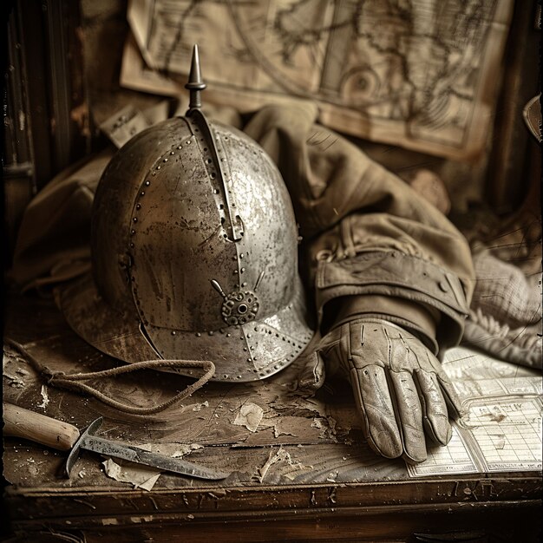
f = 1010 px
Q: Please estimate the real-world length of the glove cuff, taking its longest visible dimension. Reply in plain English.
A: A ruler laid along the glove cuff would read about 11.2cm.
Q: Determine whether the spiked helmet @ <192, 252> is narrower than 10cm. Return a boolean.
A: false
Q: Can you tell how far the leather glove is from the camera? Reply in plain English.
A: Looking through the camera, the leather glove is about 92.3cm away.
